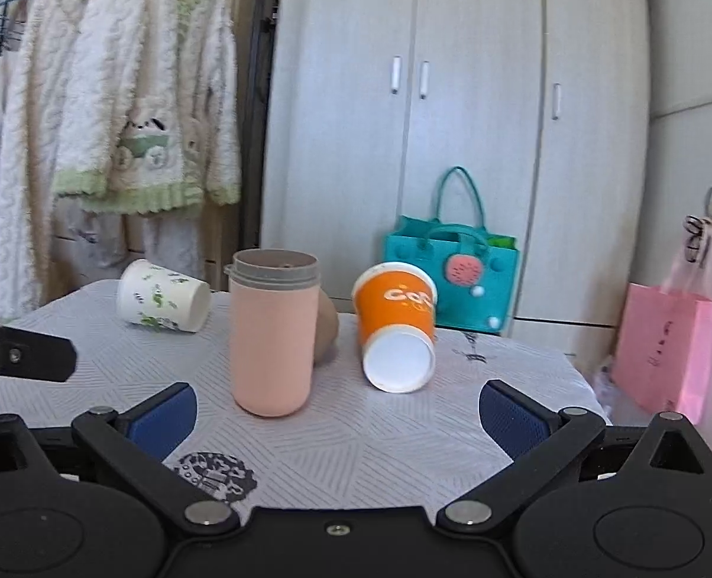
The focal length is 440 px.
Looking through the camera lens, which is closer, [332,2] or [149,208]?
[149,208]

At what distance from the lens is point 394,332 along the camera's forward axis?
0.345 meters

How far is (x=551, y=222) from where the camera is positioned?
3.527 feet

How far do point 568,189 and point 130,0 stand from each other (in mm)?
1110

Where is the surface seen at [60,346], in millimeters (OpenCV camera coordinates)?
(-119, 24, 148)

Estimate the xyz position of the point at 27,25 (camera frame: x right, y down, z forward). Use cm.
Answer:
(-74.8, -61.3, 66.3)

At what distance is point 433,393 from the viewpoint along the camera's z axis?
364mm

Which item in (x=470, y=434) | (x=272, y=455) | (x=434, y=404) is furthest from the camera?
(x=434, y=404)

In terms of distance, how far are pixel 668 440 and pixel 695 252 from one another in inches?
37.63

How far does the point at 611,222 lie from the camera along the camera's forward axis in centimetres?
106.4

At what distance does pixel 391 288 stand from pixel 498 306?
60.0cm

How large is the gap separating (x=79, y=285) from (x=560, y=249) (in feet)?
5.175

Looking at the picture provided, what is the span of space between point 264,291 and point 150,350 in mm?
177

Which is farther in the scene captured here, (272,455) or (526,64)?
(526,64)

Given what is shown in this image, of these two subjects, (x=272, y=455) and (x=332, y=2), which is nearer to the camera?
(x=272, y=455)

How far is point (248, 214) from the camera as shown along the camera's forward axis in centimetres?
132.9

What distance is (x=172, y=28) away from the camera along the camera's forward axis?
740mm

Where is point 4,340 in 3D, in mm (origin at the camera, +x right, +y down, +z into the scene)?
(-125, 19, 120)

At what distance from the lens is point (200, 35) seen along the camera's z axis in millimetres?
863

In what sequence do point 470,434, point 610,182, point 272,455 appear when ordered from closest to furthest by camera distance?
1. point 272,455
2. point 470,434
3. point 610,182

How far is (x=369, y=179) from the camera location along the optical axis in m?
1.078

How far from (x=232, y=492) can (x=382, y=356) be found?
16.8 centimetres

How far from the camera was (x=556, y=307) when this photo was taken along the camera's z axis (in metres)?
1.136
